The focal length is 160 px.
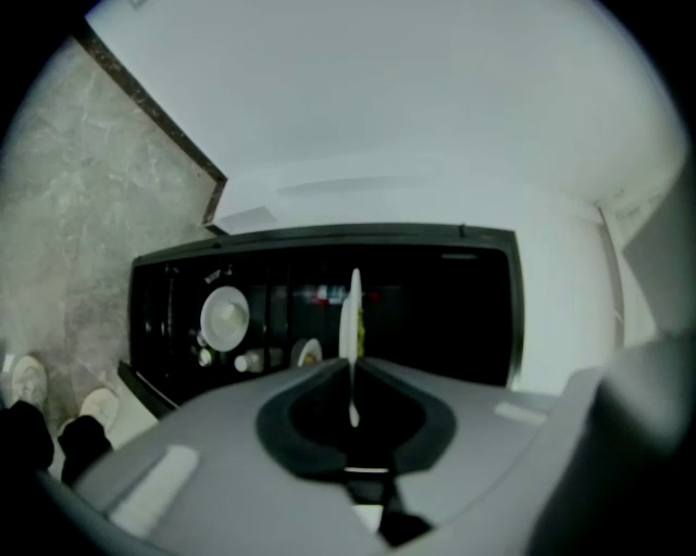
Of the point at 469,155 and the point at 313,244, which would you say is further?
the point at 469,155

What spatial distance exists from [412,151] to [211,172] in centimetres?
99.6

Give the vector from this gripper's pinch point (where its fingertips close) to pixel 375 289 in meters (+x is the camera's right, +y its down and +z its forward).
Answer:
(0.073, -0.017, 0.378)

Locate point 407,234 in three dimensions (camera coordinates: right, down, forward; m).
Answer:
(0.079, -0.059, 0.210)

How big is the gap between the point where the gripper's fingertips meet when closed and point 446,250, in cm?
19.6

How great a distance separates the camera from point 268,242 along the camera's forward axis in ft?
0.752

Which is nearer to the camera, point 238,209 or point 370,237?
point 370,237

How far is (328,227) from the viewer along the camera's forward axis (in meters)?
0.221

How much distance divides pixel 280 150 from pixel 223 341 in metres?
0.753

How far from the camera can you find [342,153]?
0.611 m

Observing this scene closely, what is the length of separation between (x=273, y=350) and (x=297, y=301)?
0.550 feet

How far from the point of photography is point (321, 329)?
0.485 meters

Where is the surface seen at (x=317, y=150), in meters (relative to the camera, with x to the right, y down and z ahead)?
(-0.135, -0.546, 0.592)

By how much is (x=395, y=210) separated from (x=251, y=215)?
62.1 centimetres

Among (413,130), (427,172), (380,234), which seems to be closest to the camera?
(380,234)

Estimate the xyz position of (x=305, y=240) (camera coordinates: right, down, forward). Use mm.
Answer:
(-61, -52, 222)

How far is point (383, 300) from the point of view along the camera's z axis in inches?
19.21

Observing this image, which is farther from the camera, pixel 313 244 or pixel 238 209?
pixel 238 209

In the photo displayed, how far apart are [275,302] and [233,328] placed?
16.1 centimetres

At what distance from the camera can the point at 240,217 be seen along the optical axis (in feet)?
2.158

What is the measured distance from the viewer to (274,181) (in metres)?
0.651

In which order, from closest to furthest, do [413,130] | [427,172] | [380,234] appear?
[380,234] < [413,130] < [427,172]

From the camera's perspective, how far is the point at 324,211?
0.633 metres

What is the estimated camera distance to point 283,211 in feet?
2.152

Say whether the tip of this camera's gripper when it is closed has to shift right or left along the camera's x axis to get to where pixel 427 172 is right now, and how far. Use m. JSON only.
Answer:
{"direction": "right", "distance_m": 0.326}

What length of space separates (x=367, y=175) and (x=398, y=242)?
0.532m

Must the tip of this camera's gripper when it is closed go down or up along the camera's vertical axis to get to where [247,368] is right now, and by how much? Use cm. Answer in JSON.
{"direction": "down", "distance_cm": 17.1}
